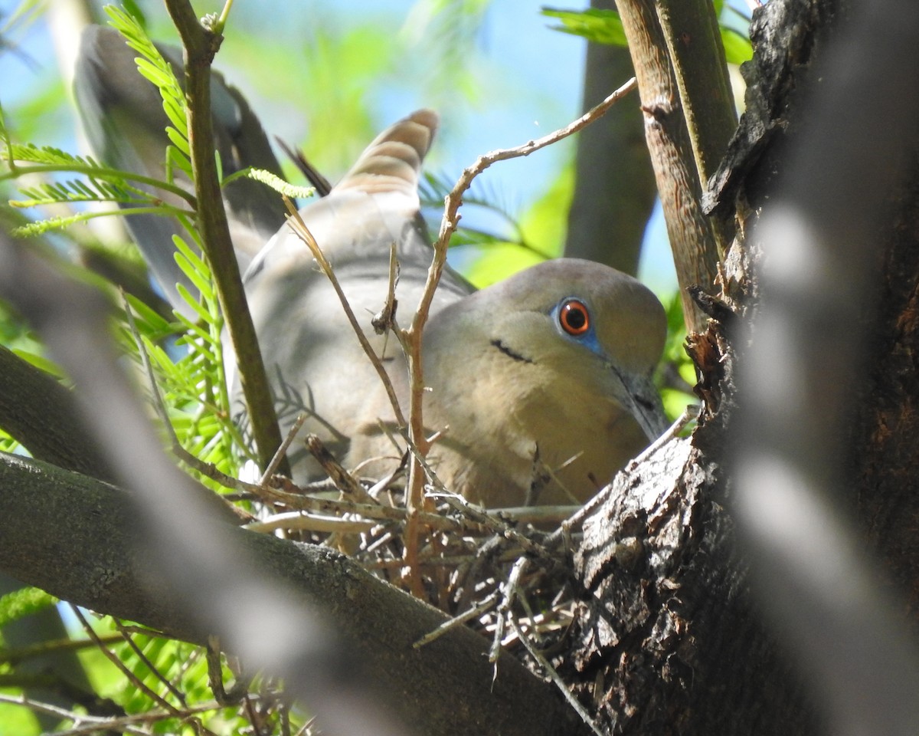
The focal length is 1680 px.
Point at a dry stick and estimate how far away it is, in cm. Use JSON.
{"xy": [426, 305], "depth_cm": 36.8}
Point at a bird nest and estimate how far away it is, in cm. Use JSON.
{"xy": [445, 553], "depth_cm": 43.3}
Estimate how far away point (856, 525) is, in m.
0.332
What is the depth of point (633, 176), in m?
0.585
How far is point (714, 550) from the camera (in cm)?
34.6
